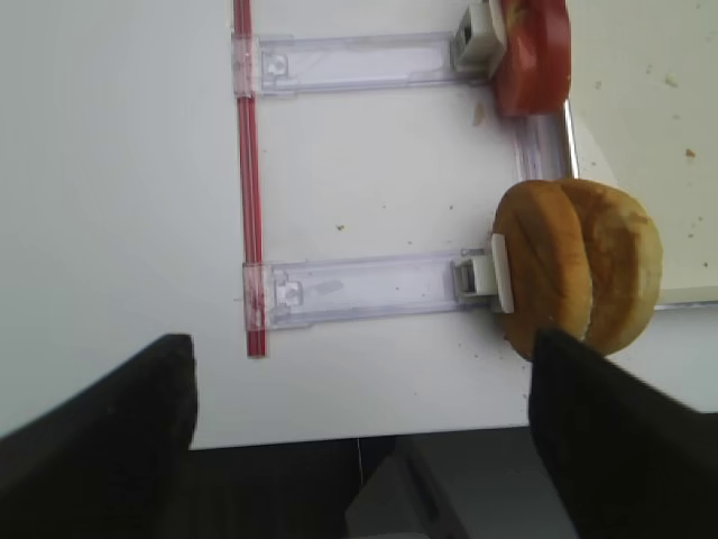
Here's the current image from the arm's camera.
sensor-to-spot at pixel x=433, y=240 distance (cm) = 32.2
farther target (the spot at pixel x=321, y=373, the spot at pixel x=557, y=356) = spot at pixel x=321, y=373
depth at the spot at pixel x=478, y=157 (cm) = 33.0
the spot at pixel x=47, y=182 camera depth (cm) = 32.0
